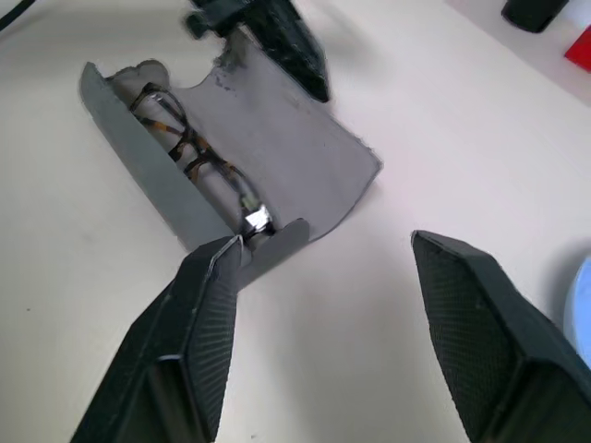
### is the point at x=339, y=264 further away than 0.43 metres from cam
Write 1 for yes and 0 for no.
0

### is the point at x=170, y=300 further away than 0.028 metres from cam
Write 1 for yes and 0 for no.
1

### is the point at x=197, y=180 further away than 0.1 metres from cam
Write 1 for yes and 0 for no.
1

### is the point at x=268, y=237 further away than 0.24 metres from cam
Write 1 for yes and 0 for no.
0

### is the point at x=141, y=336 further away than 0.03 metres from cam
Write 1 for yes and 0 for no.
1

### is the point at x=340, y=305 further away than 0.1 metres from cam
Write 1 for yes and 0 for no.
1

